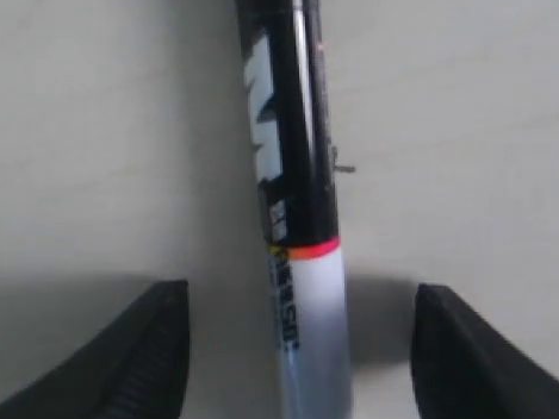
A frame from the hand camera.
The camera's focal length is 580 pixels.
### Need depth of the marker at (299, 210) from the camera.
roughly 10.4 centimetres

### The point at (521, 294) or the point at (318, 135): which one is farther away from the camera?
the point at (521, 294)

### Looking at this photo, what's the depth of the point at (293, 248)?
roughly 10.6 centimetres

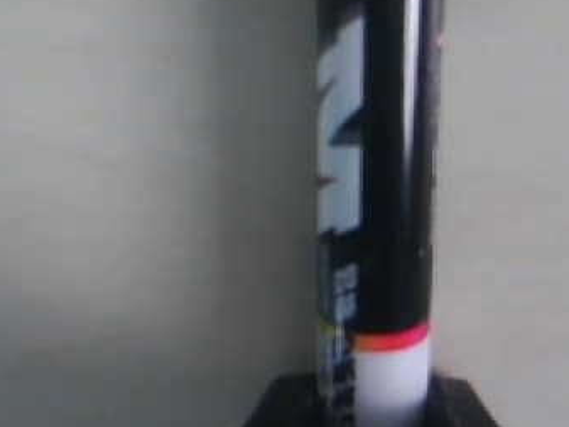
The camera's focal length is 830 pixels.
### Need depth of the point at (298, 157) from the camera.
roughly 11.1 centimetres

### Looking at this photo, what's the depth of the point at (325, 419)?
roughly 10.8 centimetres

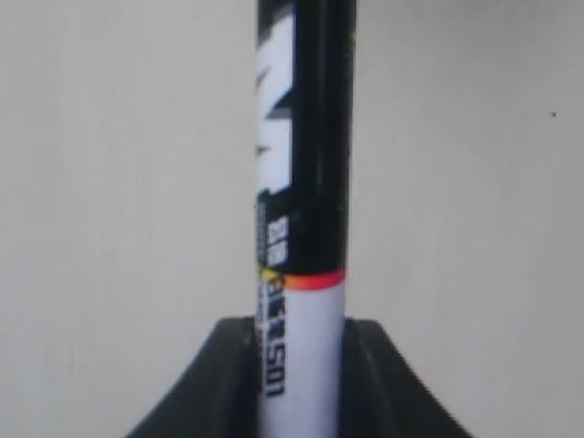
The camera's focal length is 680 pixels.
### Need depth of the marker at (303, 95) from the camera.
roughly 9.2 centimetres

### Looking at this photo, what's the depth of the point at (77, 252)?
roughly 27.4 centimetres

